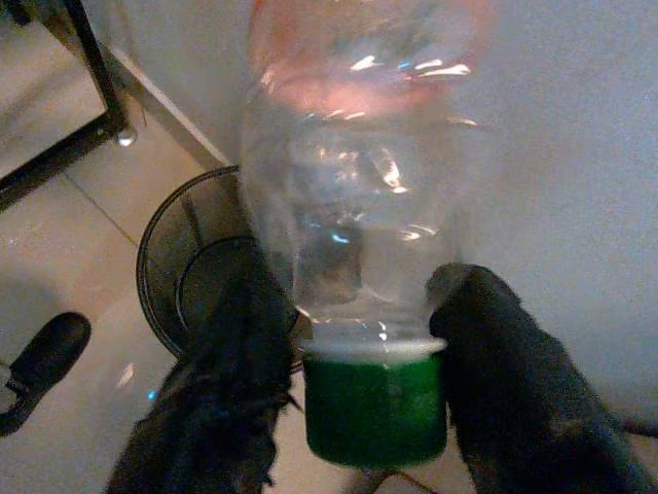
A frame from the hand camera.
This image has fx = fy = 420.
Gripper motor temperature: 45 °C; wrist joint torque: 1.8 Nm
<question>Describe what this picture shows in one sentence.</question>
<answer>Two dark gripper fingers hold an upside-down clear plastic bottle with a green cap near a dark bin on a tiled floor, with part of a black shoe at the left.</answer>
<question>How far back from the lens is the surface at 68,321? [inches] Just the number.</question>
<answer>24.7</answer>
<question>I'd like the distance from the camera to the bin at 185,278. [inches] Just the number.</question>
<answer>27.0</answer>
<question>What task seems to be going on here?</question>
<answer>Throwing away a plastic bottle</answer>
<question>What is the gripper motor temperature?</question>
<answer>45 °C</answer>
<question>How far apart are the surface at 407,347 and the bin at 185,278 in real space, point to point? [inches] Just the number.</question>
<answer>26.1</answer>
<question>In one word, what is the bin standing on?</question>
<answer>Floor</answer>
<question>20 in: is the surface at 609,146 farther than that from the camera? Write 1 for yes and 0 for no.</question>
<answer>0</answer>
